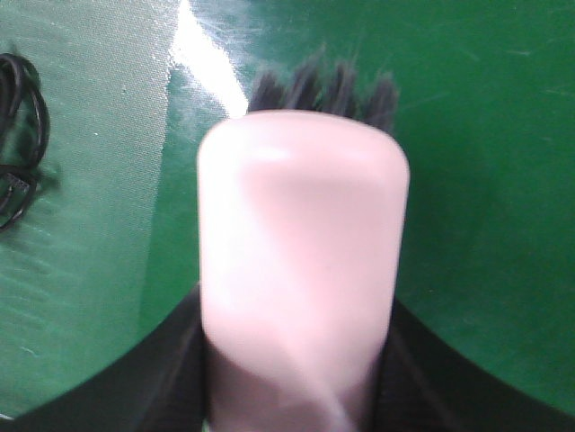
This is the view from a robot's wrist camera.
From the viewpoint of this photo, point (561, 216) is 9.0 in away.
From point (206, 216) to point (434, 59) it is 6.8 in.
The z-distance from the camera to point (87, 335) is 11.0 in.
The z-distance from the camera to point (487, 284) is 9.5 in.
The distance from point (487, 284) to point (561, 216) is 2.0 in.
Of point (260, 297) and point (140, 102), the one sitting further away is point (140, 102).
